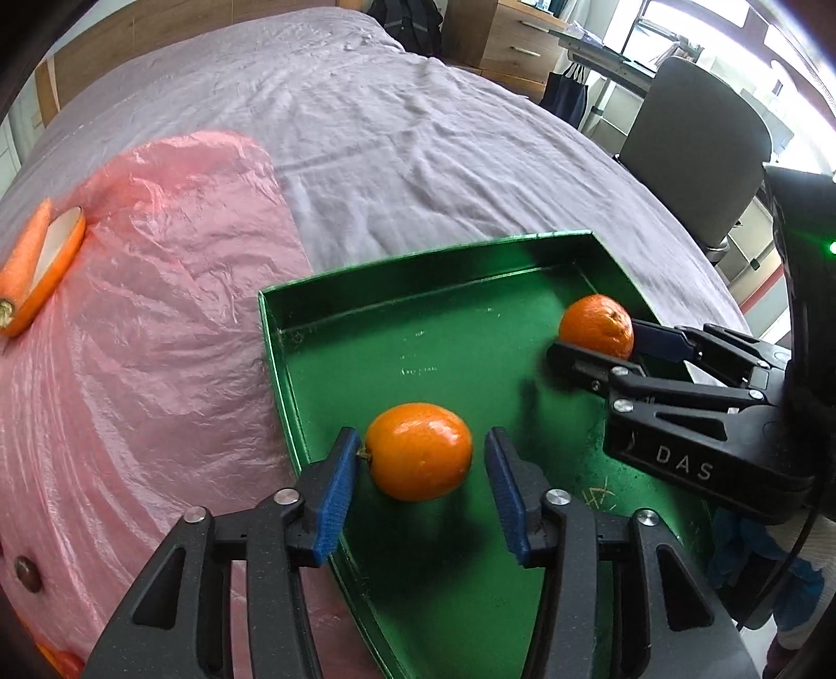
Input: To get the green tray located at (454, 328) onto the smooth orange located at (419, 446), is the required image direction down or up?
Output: down
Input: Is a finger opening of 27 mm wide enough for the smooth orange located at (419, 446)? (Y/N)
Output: N
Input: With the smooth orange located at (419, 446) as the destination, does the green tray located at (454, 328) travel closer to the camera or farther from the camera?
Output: closer
